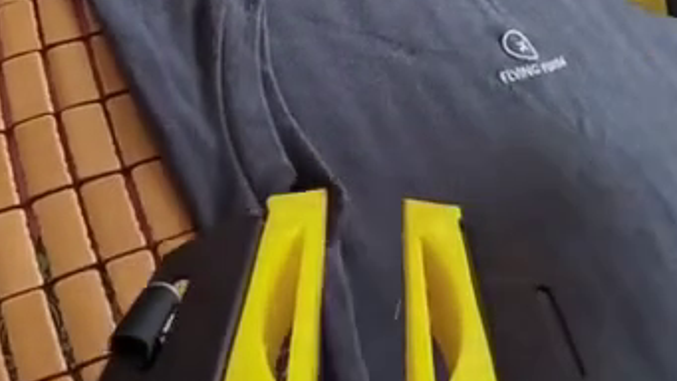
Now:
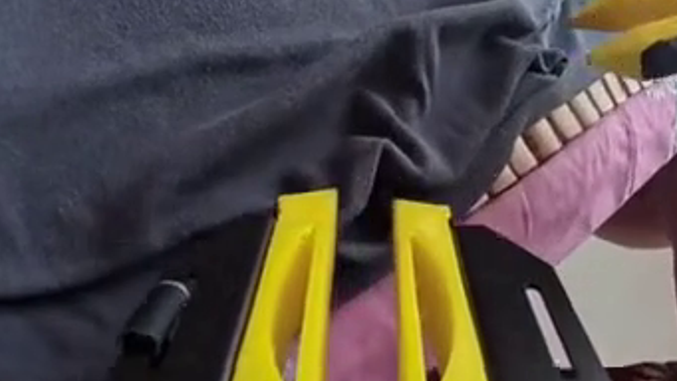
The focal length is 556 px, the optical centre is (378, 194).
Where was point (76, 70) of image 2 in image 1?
out of view
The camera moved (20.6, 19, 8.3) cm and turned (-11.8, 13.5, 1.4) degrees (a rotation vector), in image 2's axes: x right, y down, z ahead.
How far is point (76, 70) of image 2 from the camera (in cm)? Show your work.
Match in image 1: out of view, so can't triangulate
Depth by eye ≈ 27.0 cm
